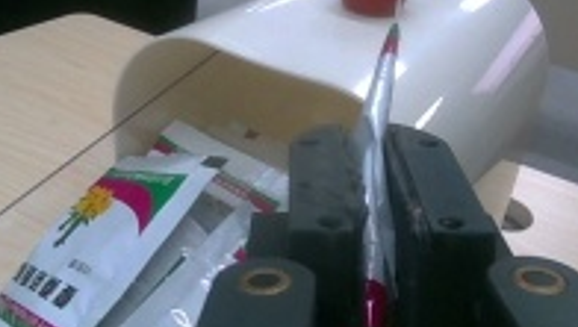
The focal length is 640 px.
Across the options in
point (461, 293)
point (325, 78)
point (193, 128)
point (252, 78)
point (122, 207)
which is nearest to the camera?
point (461, 293)

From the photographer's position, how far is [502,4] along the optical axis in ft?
0.872

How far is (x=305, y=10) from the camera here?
22.4cm

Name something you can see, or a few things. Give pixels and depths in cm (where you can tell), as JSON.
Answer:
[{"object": "container", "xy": [461, 57], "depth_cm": 21.8}, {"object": "thin packet", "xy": [378, 95]}]

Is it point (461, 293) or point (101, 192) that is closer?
point (461, 293)

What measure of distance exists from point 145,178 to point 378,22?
0.095 meters

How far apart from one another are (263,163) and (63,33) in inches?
20.57

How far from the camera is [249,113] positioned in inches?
11.55

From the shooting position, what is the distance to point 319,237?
3.15 inches

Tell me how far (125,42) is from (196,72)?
0.459 meters

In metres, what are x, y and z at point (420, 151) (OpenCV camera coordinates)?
(0.021, -0.002, 0.103)

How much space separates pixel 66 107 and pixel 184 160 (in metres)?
0.395

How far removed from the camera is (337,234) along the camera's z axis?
8.0 cm

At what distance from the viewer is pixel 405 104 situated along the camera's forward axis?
0.184 metres

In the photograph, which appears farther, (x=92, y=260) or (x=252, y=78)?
(x=252, y=78)

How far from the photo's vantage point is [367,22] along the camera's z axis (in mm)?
218

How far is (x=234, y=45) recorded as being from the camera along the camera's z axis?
196 mm

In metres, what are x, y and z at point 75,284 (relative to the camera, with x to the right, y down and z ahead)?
(-0.061, 0.035, 0.187)
